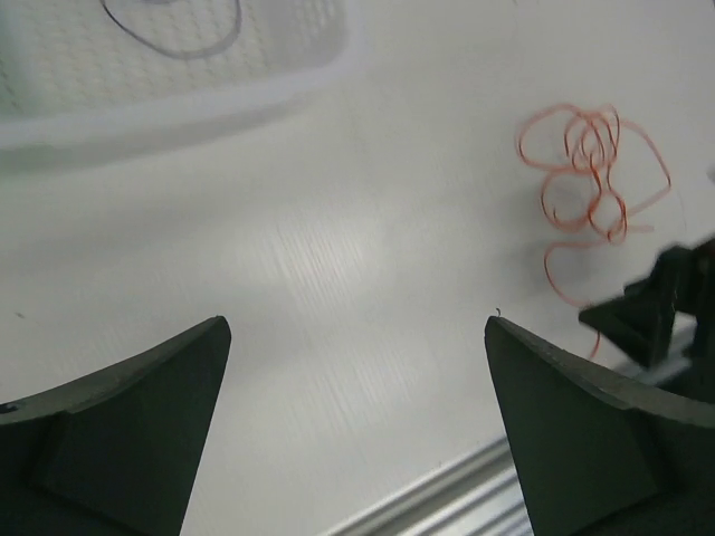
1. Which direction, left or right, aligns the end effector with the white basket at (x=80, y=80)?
left
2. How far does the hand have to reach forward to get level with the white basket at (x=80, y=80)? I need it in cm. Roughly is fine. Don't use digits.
twenty-five centimetres
